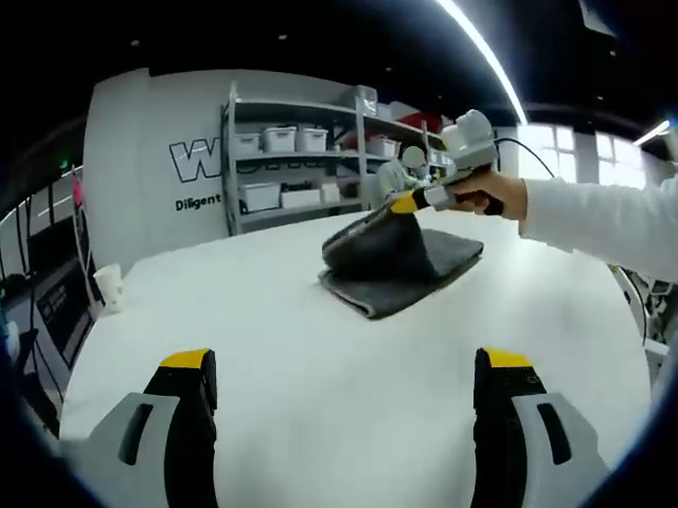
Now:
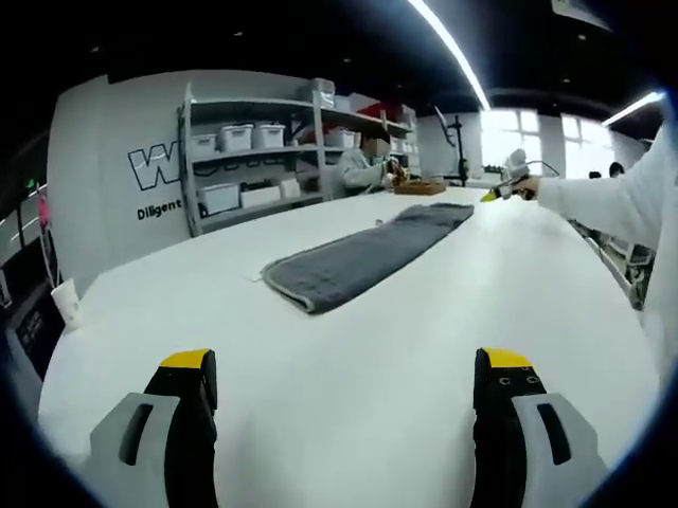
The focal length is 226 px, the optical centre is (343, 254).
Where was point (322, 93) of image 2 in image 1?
[365, 100]
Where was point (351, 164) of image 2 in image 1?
[390, 174]
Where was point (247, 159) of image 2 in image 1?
[289, 160]
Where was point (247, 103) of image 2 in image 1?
[291, 106]
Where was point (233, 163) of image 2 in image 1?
[275, 163]
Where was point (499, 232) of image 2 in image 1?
[532, 254]
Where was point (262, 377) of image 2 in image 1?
[333, 368]
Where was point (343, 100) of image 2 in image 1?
[385, 108]
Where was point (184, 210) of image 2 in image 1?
[224, 205]
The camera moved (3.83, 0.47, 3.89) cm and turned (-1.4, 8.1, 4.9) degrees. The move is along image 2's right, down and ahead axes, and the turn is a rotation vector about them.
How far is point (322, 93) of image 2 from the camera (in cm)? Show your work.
Match in image 1: (365, 100)
Lens distortion: too large to triangulate
Depth ≈ 236.0 cm
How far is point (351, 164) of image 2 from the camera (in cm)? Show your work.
Match in image 1: (390, 174)
Lens distortion: small
With the camera's turn undone = (390, 174) rotated by (1.4, -8.1, -4.9) degrees = (351, 167)
Shift in y = 167 − 164 = 3 px, too small to triangulate
Depth ≈ 157.4 cm
